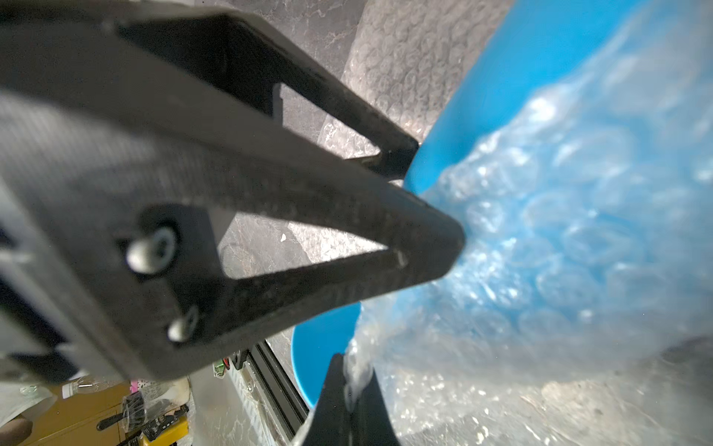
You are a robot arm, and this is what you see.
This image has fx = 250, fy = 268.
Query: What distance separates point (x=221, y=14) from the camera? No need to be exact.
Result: 3 in or so.
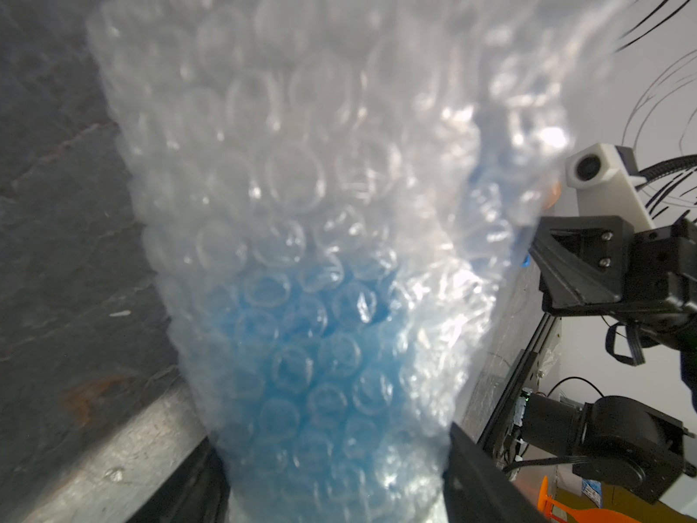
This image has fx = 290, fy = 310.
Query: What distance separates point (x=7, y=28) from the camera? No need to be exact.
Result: 3 in or so.
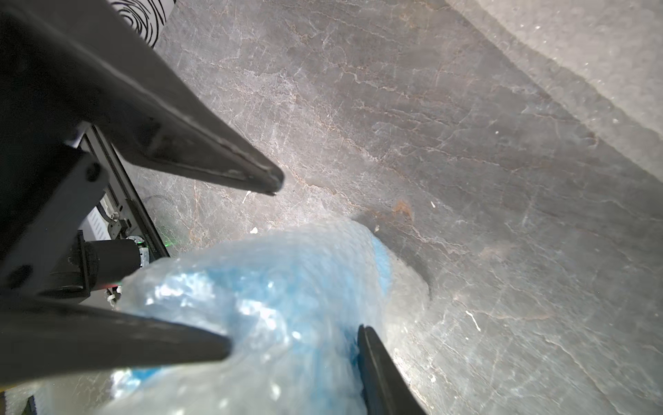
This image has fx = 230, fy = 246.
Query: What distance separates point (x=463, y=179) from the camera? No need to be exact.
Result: 8 in or so.
